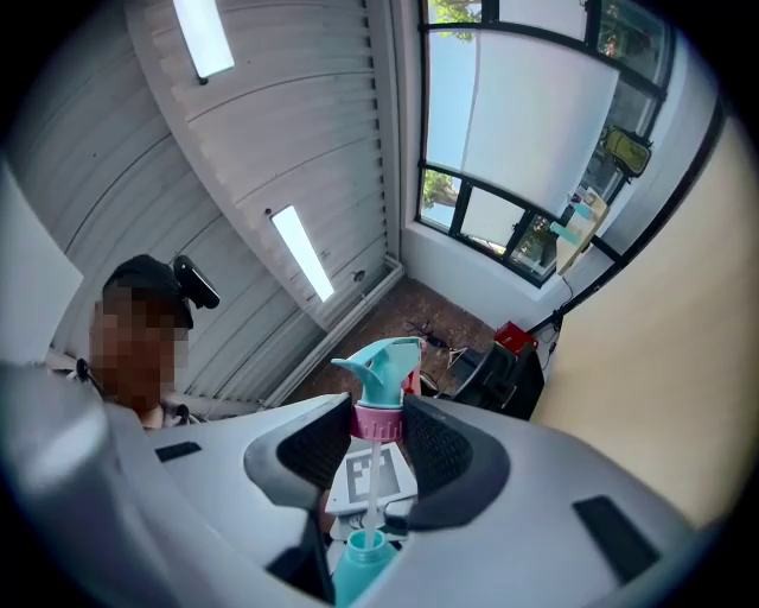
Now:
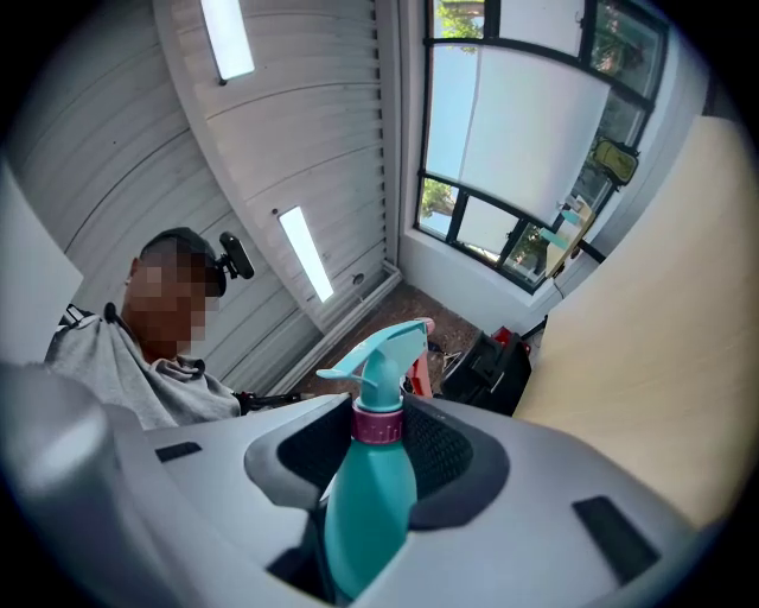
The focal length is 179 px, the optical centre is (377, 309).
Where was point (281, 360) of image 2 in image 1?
[284, 361]
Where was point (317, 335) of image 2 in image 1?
[319, 334]
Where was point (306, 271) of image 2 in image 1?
[304, 271]
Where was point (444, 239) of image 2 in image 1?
[447, 231]
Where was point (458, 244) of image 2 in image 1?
[462, 236]
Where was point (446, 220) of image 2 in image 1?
[449, 211]
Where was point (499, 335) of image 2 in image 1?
[506, 330]
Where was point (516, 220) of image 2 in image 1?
[522, 211]
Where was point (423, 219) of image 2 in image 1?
[425, 210]
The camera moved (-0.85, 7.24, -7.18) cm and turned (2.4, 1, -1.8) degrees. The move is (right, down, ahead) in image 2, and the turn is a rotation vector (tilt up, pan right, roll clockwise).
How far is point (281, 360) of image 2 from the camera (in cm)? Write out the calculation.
Same point in image 1: (284, 361)
Lens distortion: too large to triangulate
Estimated depth ≈ 262.5 cm
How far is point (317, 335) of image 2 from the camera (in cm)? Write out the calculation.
Same point in image 1: (319, 334)
Lens distortion: small
With the camera's turn undone = (319, 334) rotated by (-2.4, -1, 1.8) degrees = (314, 340)
Parallax in y = 340 - 335 = 5 px, too small to triangulate
Estimated depth ≈ 304.4 cm
